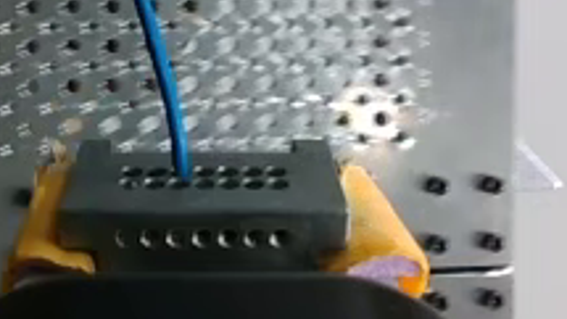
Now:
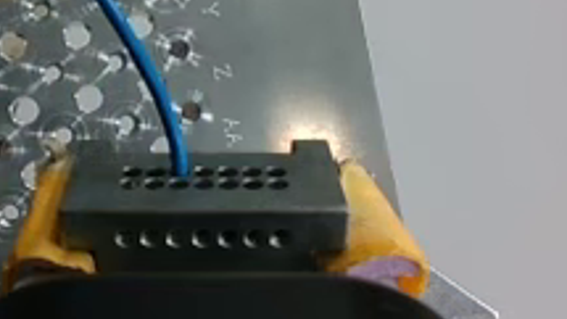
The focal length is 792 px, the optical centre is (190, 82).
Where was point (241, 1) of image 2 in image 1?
out of view
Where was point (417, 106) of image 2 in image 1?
[537, 45]
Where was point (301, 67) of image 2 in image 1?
[471, 7]
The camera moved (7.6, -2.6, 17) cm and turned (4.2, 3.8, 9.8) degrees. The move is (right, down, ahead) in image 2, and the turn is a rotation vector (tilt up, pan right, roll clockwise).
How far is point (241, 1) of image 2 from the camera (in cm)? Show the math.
Same point in image 1: out of view, so can't triangulate
Depth by eye ≈ 25.5 cm
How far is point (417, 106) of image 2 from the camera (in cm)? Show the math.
Same point in image 1: (537, 45)
Lens distortion: small
Without the rotation = (537, 45) rotated by (-4.2, -3.8, -9.8) degrees = (469, 51)
Disparity in y = 51 - 106 = -55 px
Pixels from centre = 51 - 82 = -31 px
Depth = (focal length * move down - pixels from centre * move ahead) / disparity = (792 * (-2.6) - (-31) * 17) / (-55) = (-2059.2 - (-527)) / (-55) = -1532.2 / (-55) = 27.9 cm
